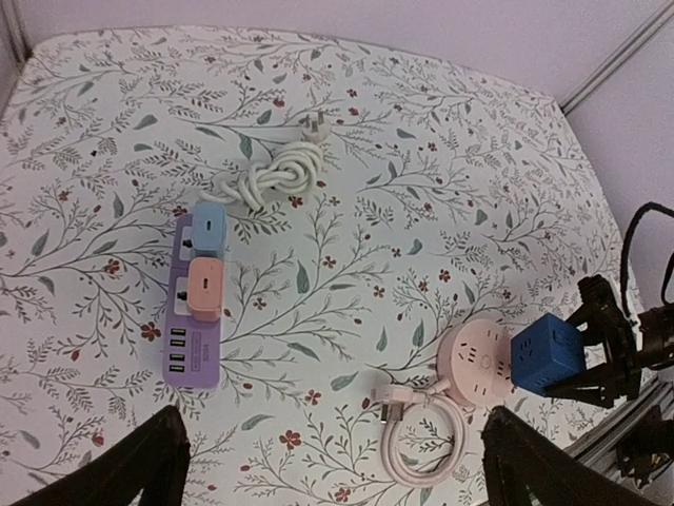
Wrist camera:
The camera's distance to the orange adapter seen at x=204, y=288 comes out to 10.2 inches.
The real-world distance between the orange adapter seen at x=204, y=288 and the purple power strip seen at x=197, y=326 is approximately 1.9 inches.
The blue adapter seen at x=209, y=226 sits 11.0 inches from the camera.
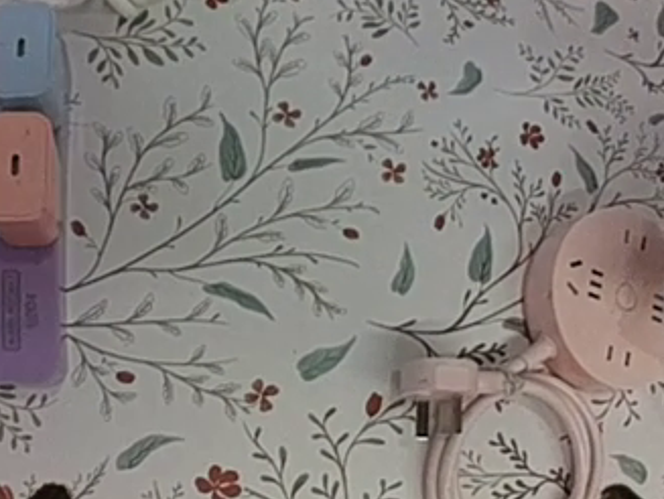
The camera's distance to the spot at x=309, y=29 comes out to 14.3 inches.
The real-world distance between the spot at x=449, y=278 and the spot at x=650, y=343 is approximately 4.7 inches.
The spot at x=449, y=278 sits 14.0 inches from the camera.
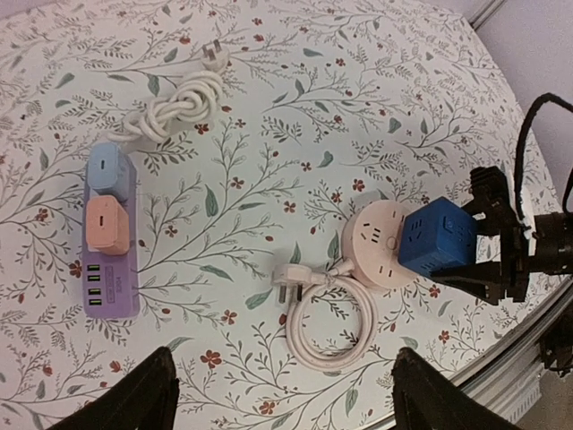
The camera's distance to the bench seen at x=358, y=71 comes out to 16.7 inches.
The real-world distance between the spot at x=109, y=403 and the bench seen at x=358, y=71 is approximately 18.7 inches.
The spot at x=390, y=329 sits 12.7 inches from the camera.
